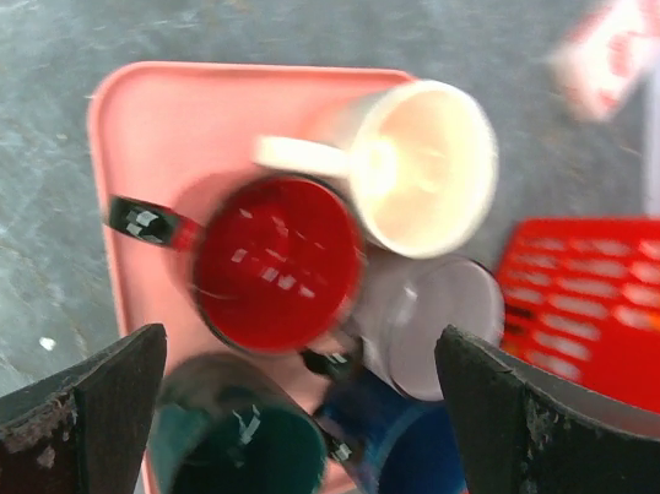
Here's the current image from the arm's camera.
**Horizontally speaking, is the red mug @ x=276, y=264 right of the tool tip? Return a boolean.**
false

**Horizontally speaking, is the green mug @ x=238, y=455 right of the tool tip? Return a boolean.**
false

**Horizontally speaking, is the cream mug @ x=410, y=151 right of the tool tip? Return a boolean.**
true

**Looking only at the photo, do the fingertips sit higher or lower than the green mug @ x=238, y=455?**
higher

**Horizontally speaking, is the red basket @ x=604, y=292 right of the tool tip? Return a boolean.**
true

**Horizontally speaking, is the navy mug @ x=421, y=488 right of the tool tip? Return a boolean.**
true

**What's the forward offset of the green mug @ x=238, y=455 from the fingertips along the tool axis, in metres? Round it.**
0.03

